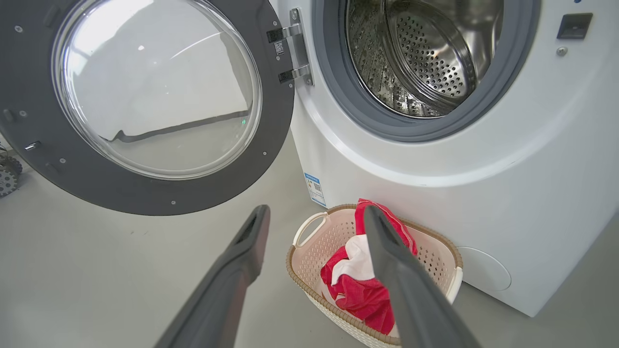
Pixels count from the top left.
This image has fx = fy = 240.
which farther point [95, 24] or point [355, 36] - point [355, 36]
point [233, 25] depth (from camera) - 37.9 cm
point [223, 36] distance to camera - 37.8 cm
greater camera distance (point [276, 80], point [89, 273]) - point [89, 273]
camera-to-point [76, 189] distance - 35.9 cm
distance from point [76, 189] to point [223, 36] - 33.3 cm
